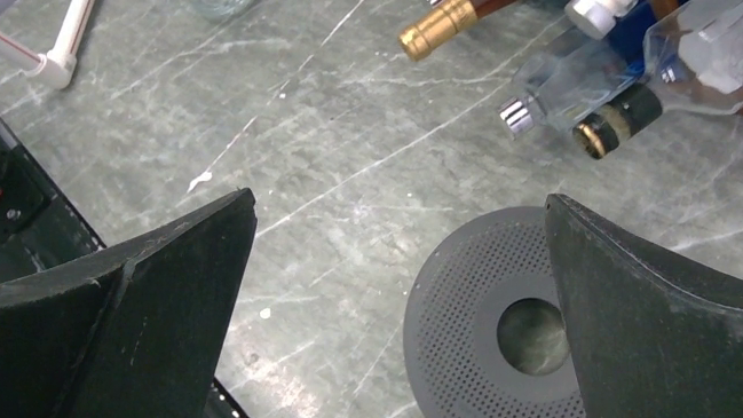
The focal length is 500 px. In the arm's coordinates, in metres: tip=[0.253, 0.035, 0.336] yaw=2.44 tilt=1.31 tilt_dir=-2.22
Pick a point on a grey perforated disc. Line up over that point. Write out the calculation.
Grey perforated disc: pixel (485, 270)
Going straight down, the gripper lands at: (479, 306)
Gap right in the image ≈ 0.006 m
Gap up in the image ≈ 0.026 m
Image right, in the arm's axes = (cos(yaw), sin(yaw)) = (cos(2.44), sin(2.44)) = (-0.764, 0.645)
Image up, in the arm's axes = (-sin(yaw), cos(yaw)) = (-0.645, -0.764)
Move = gap right * image right + gap up * image up = 0.006 * (-0.764, 0.645) + 0.026 * (-0.645, -0.764) = (-0.021, -0.016) m
Target = tip + move = (0.253, 0.035) + (-0.021, -0.016) = (0.232, 0.019) m
Distance to move = sqrt((-0.021)^2 + (-0.016)^2) = 0.026 m
Lined up to begin with (within 0.02 m)? 0.026 >= 0.02, so no
